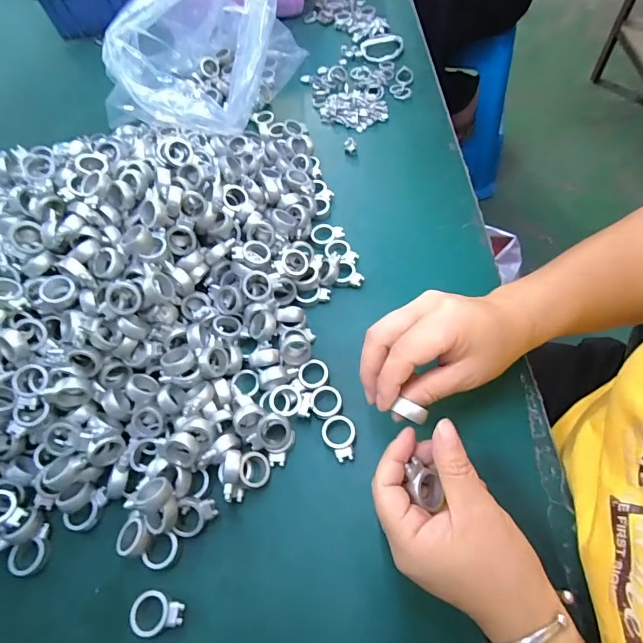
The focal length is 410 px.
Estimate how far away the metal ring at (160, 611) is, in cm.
27.9
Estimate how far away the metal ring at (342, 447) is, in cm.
32.5
